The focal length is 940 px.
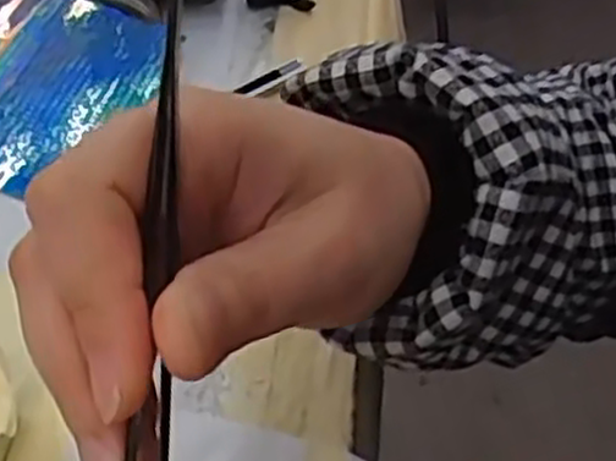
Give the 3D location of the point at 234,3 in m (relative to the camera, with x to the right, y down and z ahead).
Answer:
(-0.040, -0.122, 0.500)

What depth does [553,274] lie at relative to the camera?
0.321m

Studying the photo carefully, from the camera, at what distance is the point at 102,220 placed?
0.172m

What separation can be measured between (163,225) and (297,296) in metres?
0.032

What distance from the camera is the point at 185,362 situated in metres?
0.169

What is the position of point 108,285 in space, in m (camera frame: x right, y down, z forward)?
(-0.037, 0.010, 0.171)

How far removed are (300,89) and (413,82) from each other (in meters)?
0.039

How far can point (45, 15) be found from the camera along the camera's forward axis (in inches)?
17.98

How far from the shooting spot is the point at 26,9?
46.0 centimetres

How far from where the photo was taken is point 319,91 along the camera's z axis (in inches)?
11.47

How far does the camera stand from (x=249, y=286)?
18.8cm

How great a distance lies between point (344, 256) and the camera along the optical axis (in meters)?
0.207

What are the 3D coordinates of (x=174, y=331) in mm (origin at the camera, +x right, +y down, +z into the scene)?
(-24, 18, 168)

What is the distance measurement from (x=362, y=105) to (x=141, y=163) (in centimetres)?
12.7

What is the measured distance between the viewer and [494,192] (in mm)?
263
